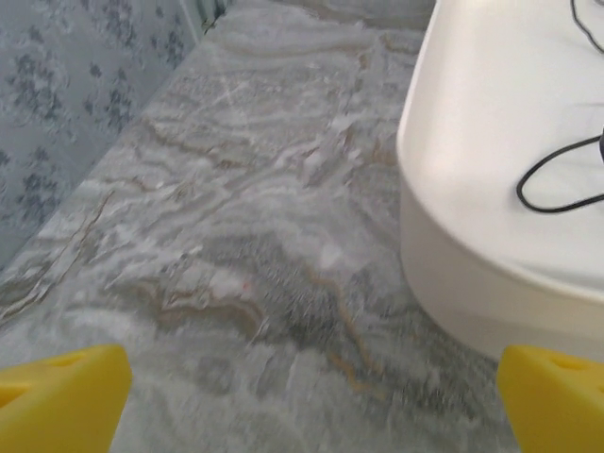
The Euclidean distance from the gripper fingertips to the white tray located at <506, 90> is 23.5 centimetres.
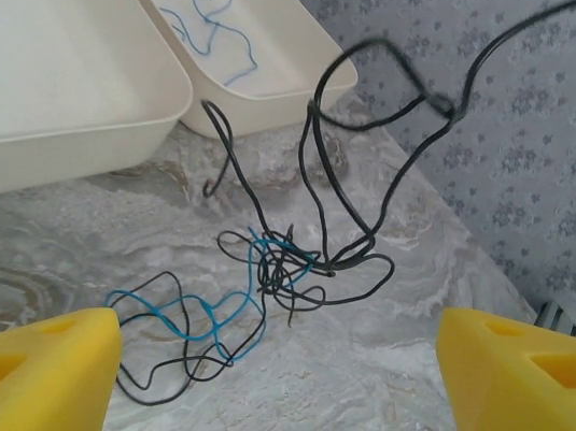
The Euclidean distance from the gripper fingertips to the white tray located at <53, 81> is 36.3 centimetres.
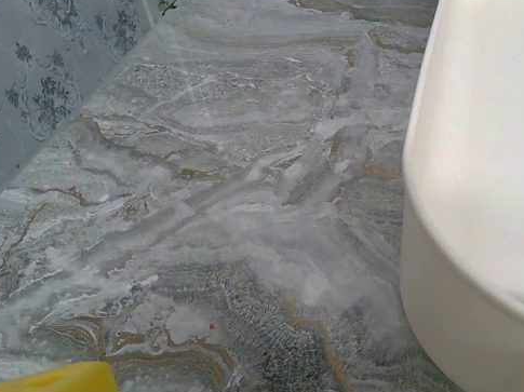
The Euclidean distance from the gripper fingertips to the wallpaper located at <50, 29> is 36.0 centimetres.
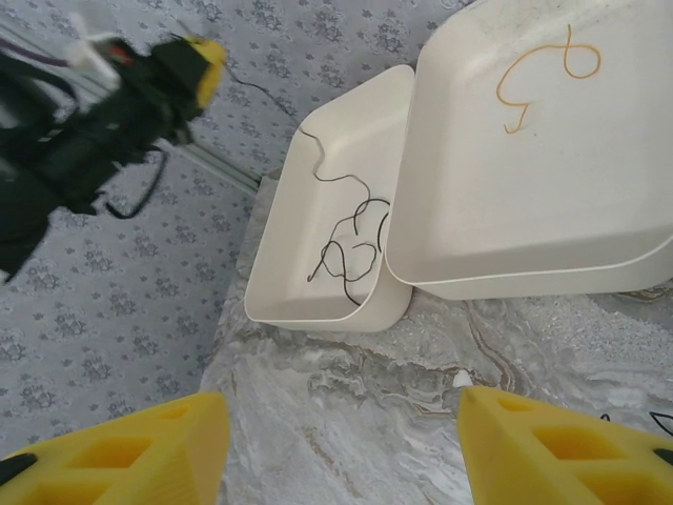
The Euclidean distance from the gripper fingertips to the white tray located at <557, 207> is 37.5 centimetres.
